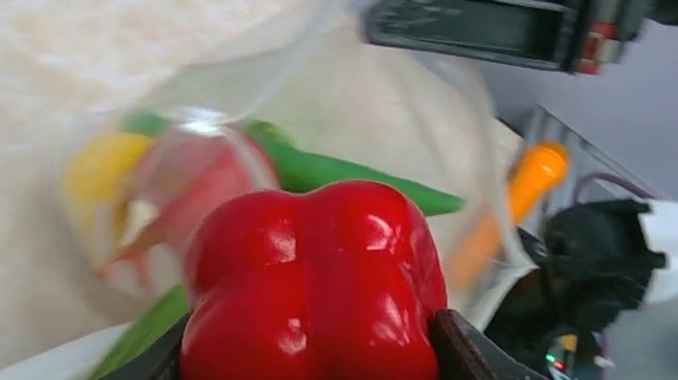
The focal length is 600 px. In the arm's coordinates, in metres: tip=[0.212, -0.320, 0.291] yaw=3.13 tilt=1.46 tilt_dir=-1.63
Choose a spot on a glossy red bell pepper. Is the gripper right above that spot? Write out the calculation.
Glossy red bell pepper: pixel (313, 273)
Spot straight below the gripper: (325, 324)
Error right in the picture ≈ -0.018 m
Error up in the picture ≈ -0.010 m, after correcting for the viewing angle (in raw pixels, the point is above the landing spot)
Picture right, in the arm's axes = (cos(yaw), sin(yaw)) = (cos(3.13), sin(3.13)) = (-1.000, 0.012)
Picture up, in the arm's axes = (-sin(yaw), cos(yaw)) = (-0.012, -1.000)
Move = error right × picture right + error up × picture up = -0.018 × (-1.000, 0.012) + (-0.010) × (-0.012, -1.000) = (0.018, 0.010) m
Target = tip + move = (0.212, -0.320) + (0.018, 0.010) = (0.230, -0.310) m
Length of the move = √(0.018² + 0.010²) = 0.021 m
Lined up (within 0.02 m)? 0.021 ≥ 0.02, so no
